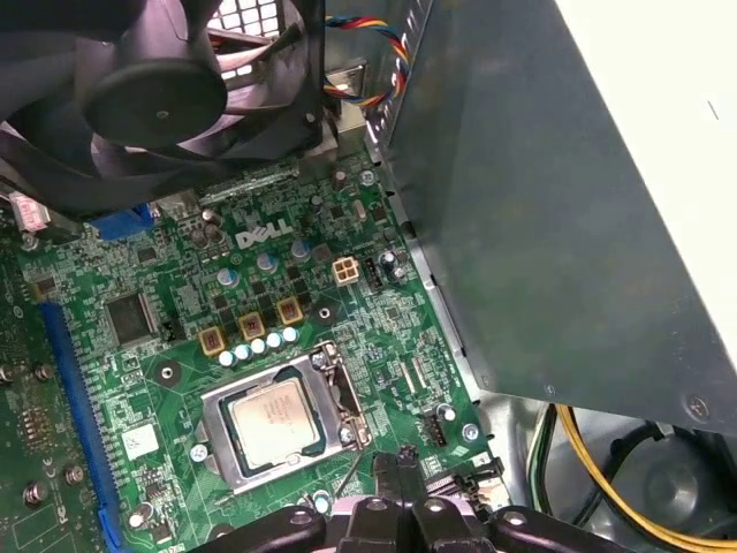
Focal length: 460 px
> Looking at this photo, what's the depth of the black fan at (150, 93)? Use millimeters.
114 mm
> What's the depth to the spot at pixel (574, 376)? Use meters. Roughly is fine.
0.14 m
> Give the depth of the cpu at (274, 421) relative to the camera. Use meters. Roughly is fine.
0.20 m
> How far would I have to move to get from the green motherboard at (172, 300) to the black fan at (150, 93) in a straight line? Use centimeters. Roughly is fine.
12 cm
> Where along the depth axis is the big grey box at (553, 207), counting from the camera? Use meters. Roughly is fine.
0.12 m
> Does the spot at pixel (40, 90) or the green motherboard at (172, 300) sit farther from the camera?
the green motherboard at (172, 300)
